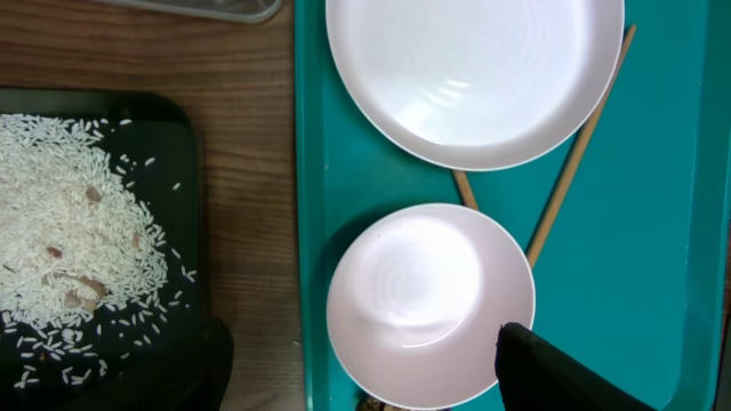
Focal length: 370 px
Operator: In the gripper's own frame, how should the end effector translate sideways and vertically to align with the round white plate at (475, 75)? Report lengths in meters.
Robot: Aligning the claw with the round white plate at (475, 75) in the gripper frame takes 0.071 meters right and 0.043 meters up.
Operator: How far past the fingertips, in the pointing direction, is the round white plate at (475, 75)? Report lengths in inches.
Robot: The forward offset of the round white plate at (475, 75) from the gripper's fingertips along the gripper's pointing direction is 7.2 inches.
